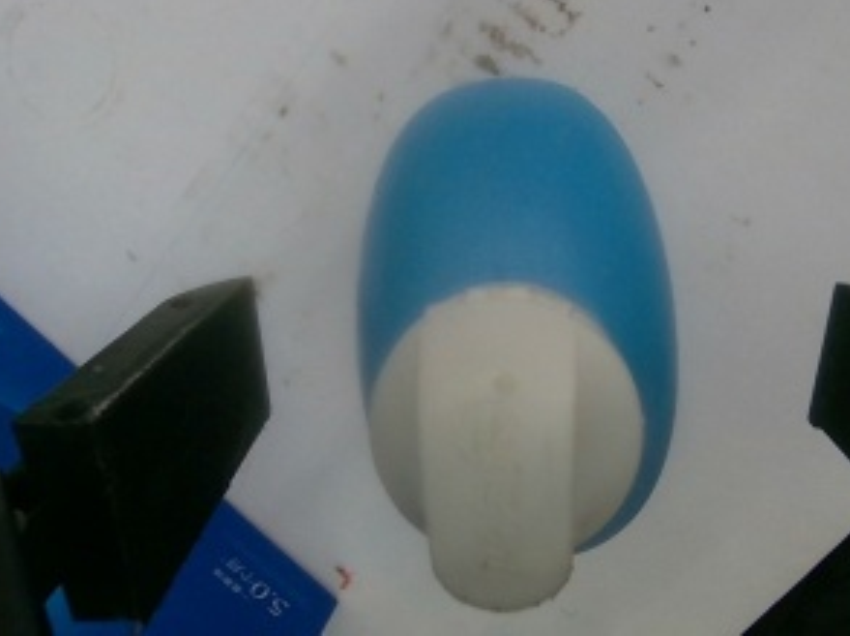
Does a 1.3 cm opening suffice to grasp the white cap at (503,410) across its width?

No

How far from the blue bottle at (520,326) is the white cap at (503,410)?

Approx. 1.0 cm

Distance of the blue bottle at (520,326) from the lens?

Approx. 7.1 cm

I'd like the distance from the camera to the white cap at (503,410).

Approx. 6.5 cm

